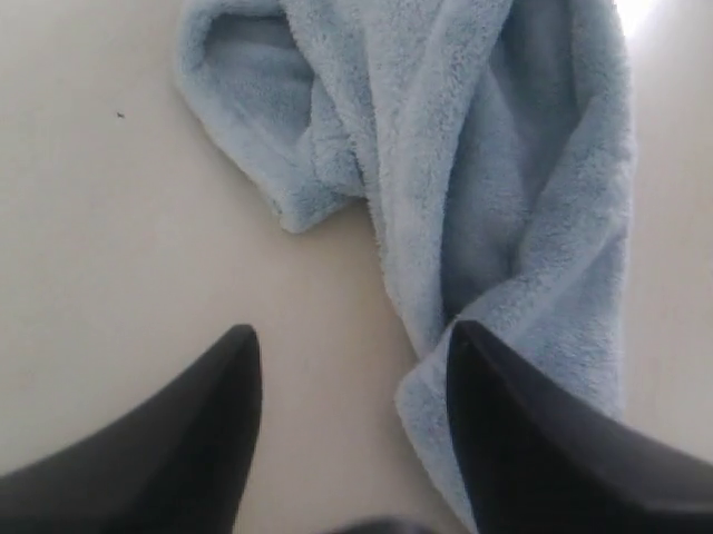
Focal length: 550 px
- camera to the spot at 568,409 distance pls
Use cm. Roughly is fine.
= 8
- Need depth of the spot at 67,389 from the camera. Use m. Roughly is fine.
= 0.18
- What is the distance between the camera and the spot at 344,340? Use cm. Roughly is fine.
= 21
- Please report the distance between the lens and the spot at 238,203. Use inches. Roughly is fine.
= 9
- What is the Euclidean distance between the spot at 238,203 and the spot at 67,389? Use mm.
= 91
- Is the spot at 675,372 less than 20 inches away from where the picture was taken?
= yes
